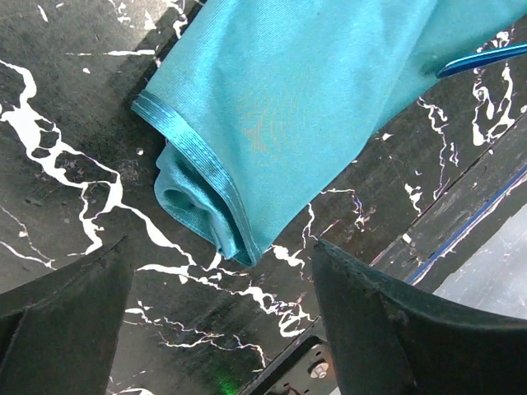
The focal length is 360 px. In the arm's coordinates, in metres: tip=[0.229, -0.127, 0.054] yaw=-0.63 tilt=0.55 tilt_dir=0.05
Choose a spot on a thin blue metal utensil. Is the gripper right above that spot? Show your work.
Thin blue metal utensil: pixel (478, 59)
Spot straight below the gripper: (205, 223)
Offset right in the picture ≈ 0.175 m
Offset up in the picture ≈ 0.058 m
Picture right, in the arm's axes = (cos(yaw), sin(yaw)) = (cos(-0.63), sin(-0.63)) = (0.808, -0.589)
Picture up, in the arm's axes = (-sin(yaw), cos(yaw)) = (0.589, 0.808)
Move = offset right · picture right + offset up · picture up = 0.175 · (0.808, -0.589) + 0.058 · (0.589, 0.808) = (0.176, -0.056) m
Goal = tip + move = (0.229, -0.127) + (0.176, -0.056) = (0.405, -0.183) m
Distance to move = √(0.176² + (-0.056)²) = 0.185 m
Lined up (within 0.02 m)? 0.185 ≥ 0.02, so no
